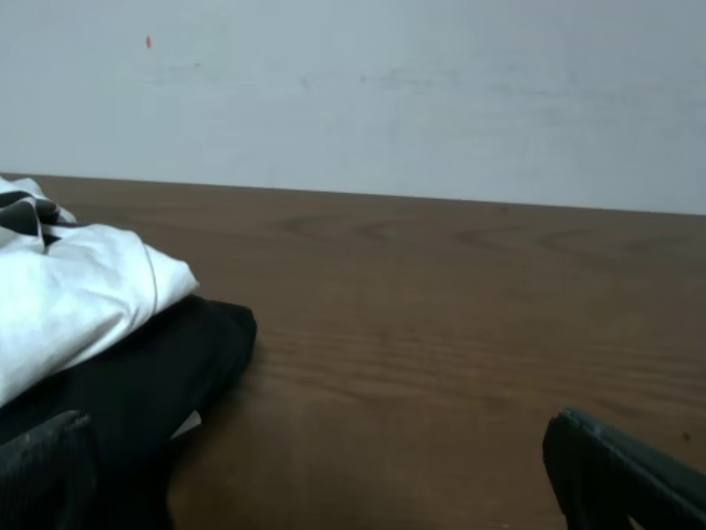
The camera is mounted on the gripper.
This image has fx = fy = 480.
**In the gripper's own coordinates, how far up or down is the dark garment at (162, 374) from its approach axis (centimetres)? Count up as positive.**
-7.3

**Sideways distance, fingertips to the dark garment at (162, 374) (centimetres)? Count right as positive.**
-7.6

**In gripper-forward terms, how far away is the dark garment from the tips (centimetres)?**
10.8

